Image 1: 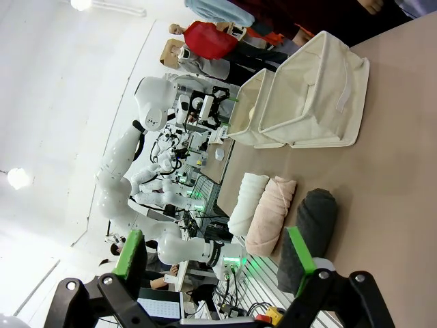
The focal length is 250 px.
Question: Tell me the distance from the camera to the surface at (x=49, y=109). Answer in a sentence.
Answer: The picture puts the surface at (x=49, y=109) at a depth of 4.36 m.

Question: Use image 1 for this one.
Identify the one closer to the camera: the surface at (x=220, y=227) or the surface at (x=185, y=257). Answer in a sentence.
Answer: Measured from the camera, the closer of the surface at (x=220, y=227) and the surface at (x=185, y=257) is the surface at (x=185, y=257).

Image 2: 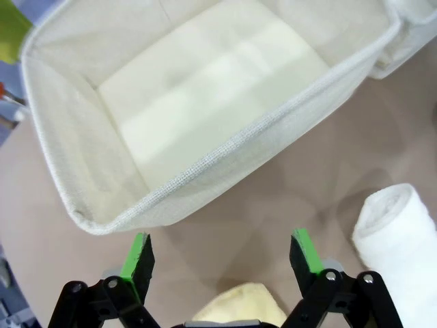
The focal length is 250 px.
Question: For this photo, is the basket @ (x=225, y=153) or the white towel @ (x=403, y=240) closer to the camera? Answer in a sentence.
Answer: Of the basket @ (x=225, y=153) and the white towel @ (x=403, y=240), the camera is closer to the basket.

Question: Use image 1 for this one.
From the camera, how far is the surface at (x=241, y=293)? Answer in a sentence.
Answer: The surface at (x=241, y=293) has a depth from the camera of 1.00 m.

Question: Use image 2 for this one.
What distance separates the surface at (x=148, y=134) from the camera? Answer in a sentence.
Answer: From where the picture was taken, the surface at (x=148, y=134) is about 0.28 m away.

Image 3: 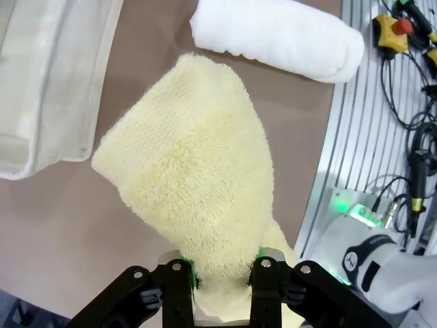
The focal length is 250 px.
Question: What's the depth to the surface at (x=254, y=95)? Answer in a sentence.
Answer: The scene depth at the surface at (x=254, y=95) is 0.32 m.

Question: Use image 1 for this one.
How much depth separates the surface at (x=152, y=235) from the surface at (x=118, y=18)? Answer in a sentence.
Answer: The extra depth of the surface at (x=118, y=18) over the surface at (x=152, y=235) is 3.46 m.

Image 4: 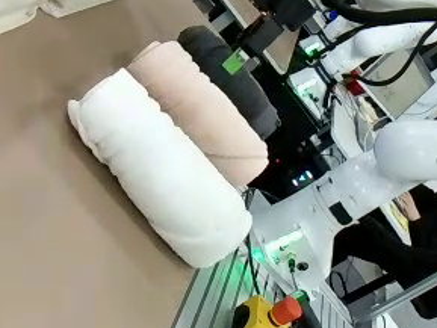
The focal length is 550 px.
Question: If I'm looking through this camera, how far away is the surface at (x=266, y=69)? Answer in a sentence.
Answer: In this image, the depth of the surface at (x=266, y=69) is roughly 2.00 m.

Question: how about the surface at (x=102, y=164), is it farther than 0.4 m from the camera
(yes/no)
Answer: Yes

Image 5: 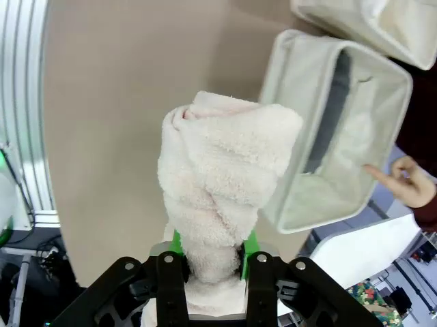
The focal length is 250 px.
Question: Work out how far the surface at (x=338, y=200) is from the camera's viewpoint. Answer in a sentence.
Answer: From the lens, the surface at (x=338, y=200) is about 0.46 m away.

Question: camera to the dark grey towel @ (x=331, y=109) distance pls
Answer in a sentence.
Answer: The dark grey towel @ (x=331, y=109) has a depth from the camera of 0.33 m.

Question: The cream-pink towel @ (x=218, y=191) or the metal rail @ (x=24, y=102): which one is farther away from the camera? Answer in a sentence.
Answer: Of the cream-pink towel @ (x=218, y=191) and the metal rail @ (x=24, y=102), the camera is farther from the metal rail.

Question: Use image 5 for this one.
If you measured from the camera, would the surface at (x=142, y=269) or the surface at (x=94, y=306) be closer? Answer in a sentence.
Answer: Measured from the camera, the closer of the surface at (x=142, y=269) and the surface at (x=94, y=306) is the surface at (x=94, y=306).

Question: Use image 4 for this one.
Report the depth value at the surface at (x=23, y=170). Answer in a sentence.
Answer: The surface at (x=23, y=170) sits 0.43 m from the camera.

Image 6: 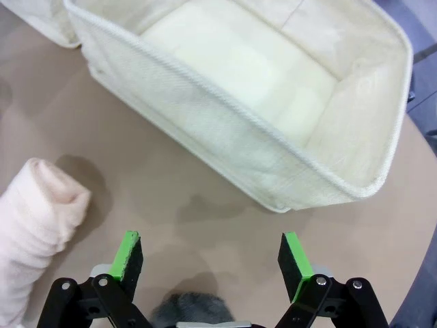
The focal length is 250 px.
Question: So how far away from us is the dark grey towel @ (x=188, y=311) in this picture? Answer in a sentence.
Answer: The dark grey towel @ (x=188, y=311) sits 0.19 m from the camera.

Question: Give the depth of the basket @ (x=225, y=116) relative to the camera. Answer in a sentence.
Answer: Relative to the camera, the basket @ (x=225, y=116) sits at a depth of 0.15 m.

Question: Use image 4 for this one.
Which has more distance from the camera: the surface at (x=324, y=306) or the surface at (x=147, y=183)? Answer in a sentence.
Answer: Depth comparison of the surface at (x=147, y=183) and the surface at (x=324, y=306): the farther is the surface at (x=324, y=306).

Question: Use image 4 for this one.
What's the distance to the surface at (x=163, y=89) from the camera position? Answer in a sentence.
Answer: The camera is separated from the surface at (x=163, y=89) by 0.67 m.

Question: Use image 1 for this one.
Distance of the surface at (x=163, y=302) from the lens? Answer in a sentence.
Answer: Measured from the camera, the surface at (x=163, y=302) is 1.27 m away.

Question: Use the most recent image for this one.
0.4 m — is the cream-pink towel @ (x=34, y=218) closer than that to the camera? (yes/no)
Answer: Yes

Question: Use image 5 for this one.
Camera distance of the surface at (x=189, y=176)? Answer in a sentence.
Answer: The picture puts the surface at (x=189, y=176) at a depth of 0.11 m.

